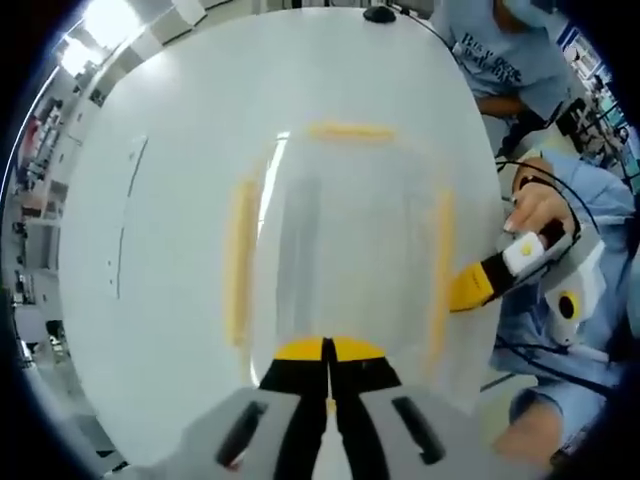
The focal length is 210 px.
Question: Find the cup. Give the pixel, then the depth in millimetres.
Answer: No cup in this image.

Question: Please tell me the depth of the spot at (x=420, y=121) as seen from the camera. Answer in millimetres.
Answer: 224

Question: Let me know the depth of the spot at (x=332, y=250). Answer in millimetres.
Answer: 209

Question: Judging from the image, how far is the spot at (x=182, y=219) from the white table at (x=170, y=200) (millimetres)?
Answer: 42

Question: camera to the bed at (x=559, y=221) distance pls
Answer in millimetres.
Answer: Can't see any bed.

